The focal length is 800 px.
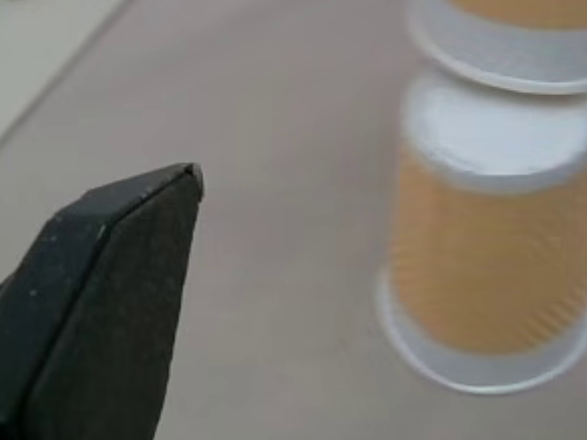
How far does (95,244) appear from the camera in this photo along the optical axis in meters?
0.077

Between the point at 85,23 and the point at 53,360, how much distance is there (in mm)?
342

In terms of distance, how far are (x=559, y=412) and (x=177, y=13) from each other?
0.253 meters

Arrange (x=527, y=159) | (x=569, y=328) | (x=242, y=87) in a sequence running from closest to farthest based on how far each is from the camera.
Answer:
(x=527, y=159)
(x=569, y=328)
(x=242, y=87)

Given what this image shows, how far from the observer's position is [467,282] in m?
0.193

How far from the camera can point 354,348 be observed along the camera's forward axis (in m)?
0.252

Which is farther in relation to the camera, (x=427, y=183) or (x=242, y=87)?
(x=242, y=87)

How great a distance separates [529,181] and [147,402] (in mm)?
111

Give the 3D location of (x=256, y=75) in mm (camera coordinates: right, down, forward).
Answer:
(-16, -63, 343)

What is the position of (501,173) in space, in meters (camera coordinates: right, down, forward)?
(0.046, -0.010, 0.172)

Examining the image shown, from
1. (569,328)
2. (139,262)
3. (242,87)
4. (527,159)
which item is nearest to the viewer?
(139,262)

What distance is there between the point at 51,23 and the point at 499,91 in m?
0.264

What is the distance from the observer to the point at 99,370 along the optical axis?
75 mm

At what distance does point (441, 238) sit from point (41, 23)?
270 mm

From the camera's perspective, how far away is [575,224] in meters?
0.188

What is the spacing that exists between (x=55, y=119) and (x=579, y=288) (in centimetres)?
22.7

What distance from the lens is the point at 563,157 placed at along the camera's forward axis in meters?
0.173

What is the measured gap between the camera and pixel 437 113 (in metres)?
0.186

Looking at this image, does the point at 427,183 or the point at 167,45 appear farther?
the point at 167,45

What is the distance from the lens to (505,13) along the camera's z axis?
0.170 m

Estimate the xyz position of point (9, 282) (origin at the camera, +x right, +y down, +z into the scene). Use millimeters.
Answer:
(-25, 5, 74)

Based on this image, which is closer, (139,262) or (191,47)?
(139,262)

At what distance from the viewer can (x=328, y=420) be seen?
9.40 inches
